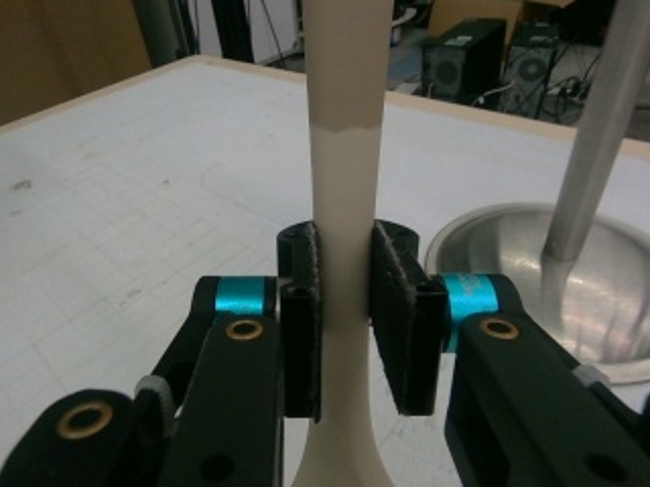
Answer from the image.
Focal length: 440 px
Depth of the handle seen at (342, 252) from the viewer? A rough figure will do.
=> 10 cm
I'd like to know the distance between pixel (210, 171) and pixel (47, 262). A rough figure will do.
=> 16 cm
between pixel (488, 236) and pixel (220, 33) which is further from camera
=> pixel (220, 33)
In this picture, how far from the camera is pixel (616, 181)? A rough figure will do.
=> 34 cm
Range to pixel (210, 171)? A rough figure will do.
=> 41 cm
What distance is pixel (529, 78) from the camera at? A rough figure will do.
=> 160 cm
Checking: how far is pixel (47, 262) from my camera right now? A rough figure will do.
=> 32 cm
Is the separation between pixel (525, 287) and the camera under 60 cm? Reply YES or NO.
=> YES
